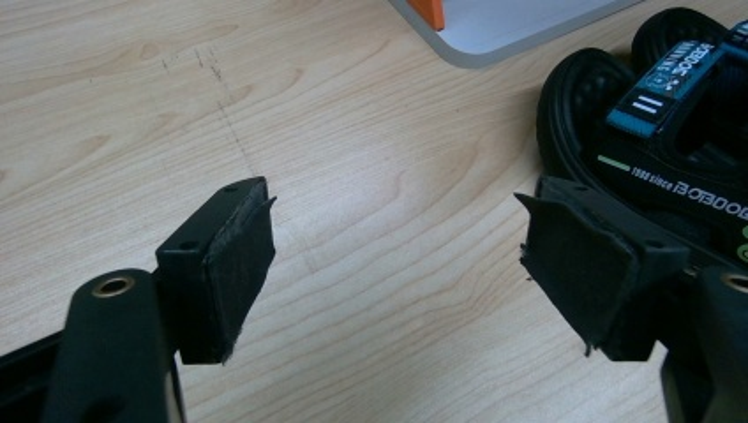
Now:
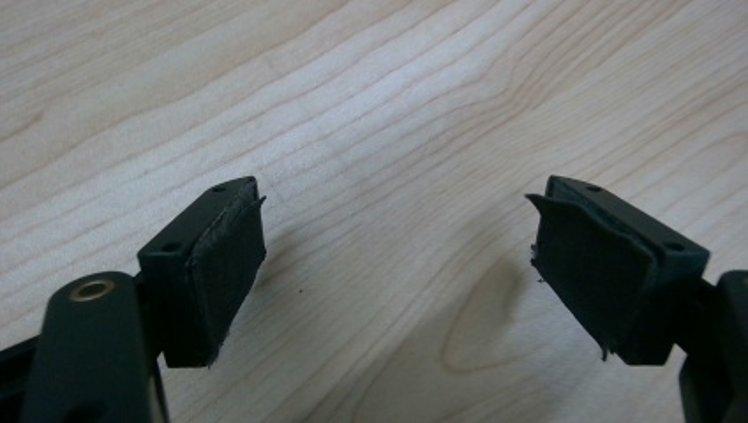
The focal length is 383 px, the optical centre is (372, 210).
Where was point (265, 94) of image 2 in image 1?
[300, 285]
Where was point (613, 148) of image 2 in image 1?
[541, 353]
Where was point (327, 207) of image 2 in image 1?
[333, 379]
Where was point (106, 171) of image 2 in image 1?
hidden
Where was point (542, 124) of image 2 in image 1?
[492, 328]
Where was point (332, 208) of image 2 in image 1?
[336, 381]
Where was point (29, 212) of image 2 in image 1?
hidden
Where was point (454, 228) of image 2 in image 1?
[419, 406]
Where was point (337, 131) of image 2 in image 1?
[347, 320]
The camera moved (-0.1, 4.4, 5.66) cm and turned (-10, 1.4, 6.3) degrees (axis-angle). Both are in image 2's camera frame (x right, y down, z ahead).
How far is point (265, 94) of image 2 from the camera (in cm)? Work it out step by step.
Same point in image 1: (300, 285)
Lens distortion: small
With the camera's turn undone = (300, 285) rotated by (10, -1.4, -6.3) degrees = (297, 225)
Disparity in y = 225 - 94 = 131 px
Pixels from centre = 225 - 210 = 15 px
Depth = (focal length * move down - pixels from centre * move ahead) / disparity = (383 * 4.4 - 15 * 5.66) / 131 = (1685.2 - 84.9) / 131 = 1600.3 / 131 = 12.2 cm
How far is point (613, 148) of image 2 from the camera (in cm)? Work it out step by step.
Same point in image 1: (541, 353)
Lens distortion: small
With the camera's turn undone = (541, 353) rotated by (10, -1.4, -6.3) degrees = (533, 262)
Disparity in y = 262 - 148 = 114 px
Pixels from centre = 262 - 210 = 52 px
Depth = (focal length * move down - pixels from centre * move ahead) / disparity = (383 * 4.4 - 52 * 5.66) / 114 = (1685.2 - 294.32) / 114 = 1390.88 / 114 = 12.2 cm
